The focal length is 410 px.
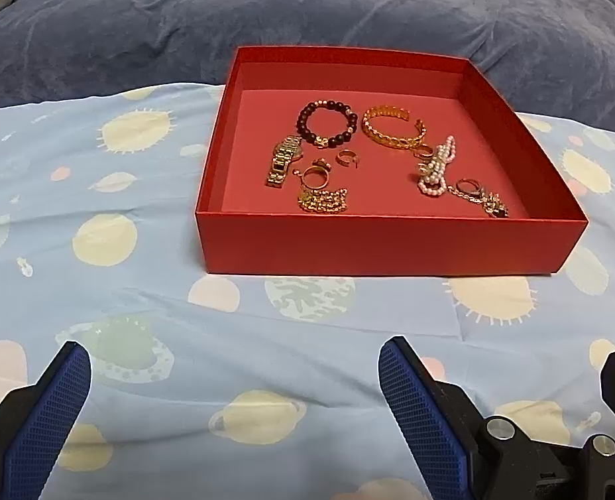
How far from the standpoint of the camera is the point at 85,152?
31.2 centimetres

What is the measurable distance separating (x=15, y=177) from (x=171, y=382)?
0.25 m

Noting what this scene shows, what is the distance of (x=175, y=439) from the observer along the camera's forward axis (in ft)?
0.56

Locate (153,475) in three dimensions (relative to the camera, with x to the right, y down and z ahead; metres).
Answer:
(-0.066, 0.104, 0.158)

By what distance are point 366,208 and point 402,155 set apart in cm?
7.8

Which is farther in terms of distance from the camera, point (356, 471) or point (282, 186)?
point (282, 186)

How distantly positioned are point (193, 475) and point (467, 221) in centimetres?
18.6

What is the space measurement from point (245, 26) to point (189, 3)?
0.420 ft

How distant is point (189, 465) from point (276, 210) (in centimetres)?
17.3

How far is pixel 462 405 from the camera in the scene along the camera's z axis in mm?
85

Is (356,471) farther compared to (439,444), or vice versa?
(356,471)

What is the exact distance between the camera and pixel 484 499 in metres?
0.06

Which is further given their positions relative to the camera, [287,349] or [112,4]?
[112,4]

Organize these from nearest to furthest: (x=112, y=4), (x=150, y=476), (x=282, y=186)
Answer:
(x=150, y=476) < (x=282, y=186) < (x=112, y=4)

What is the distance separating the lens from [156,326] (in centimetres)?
20.5

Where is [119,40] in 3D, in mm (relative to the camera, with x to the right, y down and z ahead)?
(-372, -435, 703)

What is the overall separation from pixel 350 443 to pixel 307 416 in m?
0.03

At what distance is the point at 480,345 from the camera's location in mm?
218

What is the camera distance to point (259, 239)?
0.712ft

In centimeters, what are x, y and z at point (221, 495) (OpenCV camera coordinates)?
(-3.4, 10.9, 15.6)

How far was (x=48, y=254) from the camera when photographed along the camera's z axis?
0.769ft

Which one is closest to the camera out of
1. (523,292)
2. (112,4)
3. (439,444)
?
(439,444)

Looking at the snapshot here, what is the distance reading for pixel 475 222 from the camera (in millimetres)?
213
